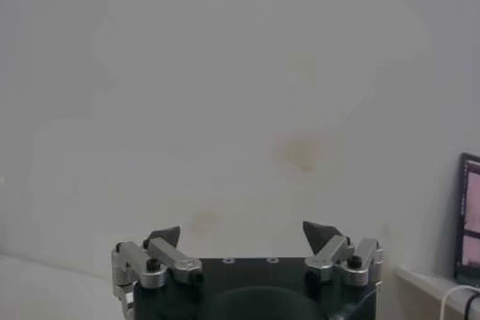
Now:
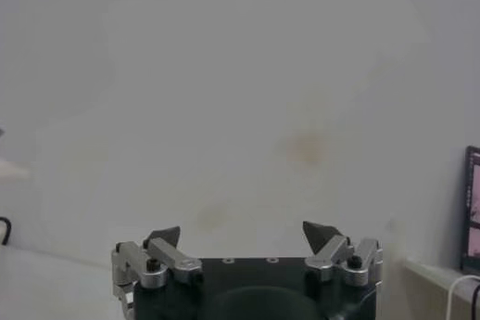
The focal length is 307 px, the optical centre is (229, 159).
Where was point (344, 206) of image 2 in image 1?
[337, 213]
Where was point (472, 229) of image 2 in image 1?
[466, 237]
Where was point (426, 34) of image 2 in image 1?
[421, 41]
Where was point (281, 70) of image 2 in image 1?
[274, 76]
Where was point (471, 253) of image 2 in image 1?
[465, 262]
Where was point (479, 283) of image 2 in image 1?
[473, 293]
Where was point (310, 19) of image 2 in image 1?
[304, 24]
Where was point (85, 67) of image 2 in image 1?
[76, 70]
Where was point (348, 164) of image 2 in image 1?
[342, 171]
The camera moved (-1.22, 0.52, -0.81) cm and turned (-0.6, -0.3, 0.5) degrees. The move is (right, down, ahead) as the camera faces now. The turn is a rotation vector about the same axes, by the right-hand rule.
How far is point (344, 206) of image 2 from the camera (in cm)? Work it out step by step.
Match in image 1: (337, 213)
Lens distortion: small
With the camera's turn undone = (337, 213) rotated by (0.6, 0.3, -0.5) degrees = (339, 209)
Parallax in x = 339 - 344 = -5 px, too small to triangulate
Estimated depth ≈ 59.7 cm
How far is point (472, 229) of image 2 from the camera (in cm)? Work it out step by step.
Match in image 1: (466, 237)
Lens distortion: small
With the camera's turn undone = (466, 237) rotated by (0.6, 0.3, -0.5) degrees = (469, 232)
Parallax in x = 469 - 472 = -3 px, too small to triangulate
Estimated depth ≈ 58.1 cm
